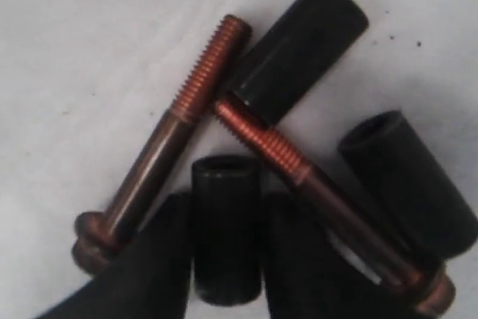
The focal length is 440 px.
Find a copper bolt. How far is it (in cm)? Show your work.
Pixel: (104, 232)
Opposite edges: (78, 264), (250, 29)
Apparent span = √((250 − 78)² + (264 − 29)²) = 291 px
Real span ≈ 7.0 cm
Distance from the camera = focal length × real span / apparent span = 440 × 7.0 / 291 = 10.6 cm
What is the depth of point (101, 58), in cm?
11.8
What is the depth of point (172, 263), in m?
0.09
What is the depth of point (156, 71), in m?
0.12
